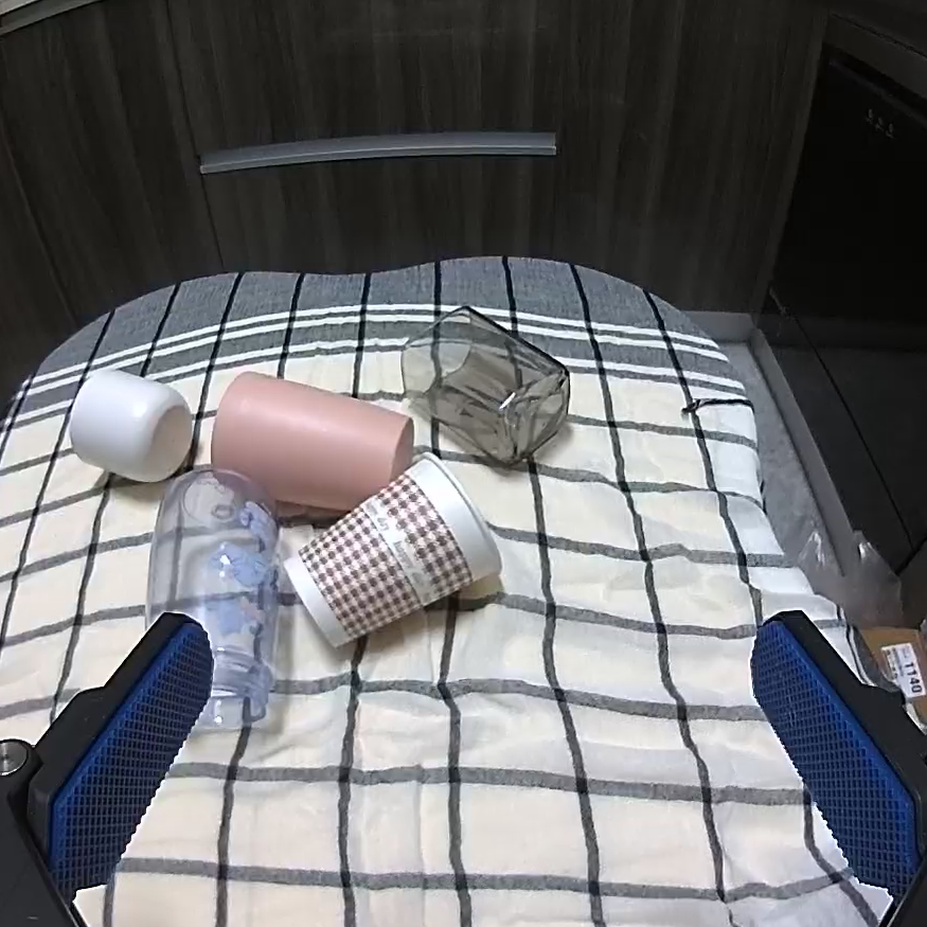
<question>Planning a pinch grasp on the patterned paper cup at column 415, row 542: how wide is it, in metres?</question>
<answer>~0.058 m</answer>
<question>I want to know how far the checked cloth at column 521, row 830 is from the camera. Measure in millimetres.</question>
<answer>~254 mm</answer>
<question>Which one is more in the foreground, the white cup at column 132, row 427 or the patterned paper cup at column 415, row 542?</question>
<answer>the patterned paper cup</answer>
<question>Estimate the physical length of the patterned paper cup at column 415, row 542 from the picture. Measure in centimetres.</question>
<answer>~9.3 cm</answer>
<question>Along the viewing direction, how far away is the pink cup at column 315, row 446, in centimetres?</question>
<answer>~34.5 cm</answer>
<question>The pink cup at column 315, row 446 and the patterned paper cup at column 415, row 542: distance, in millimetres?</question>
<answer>~86 mm</answer>
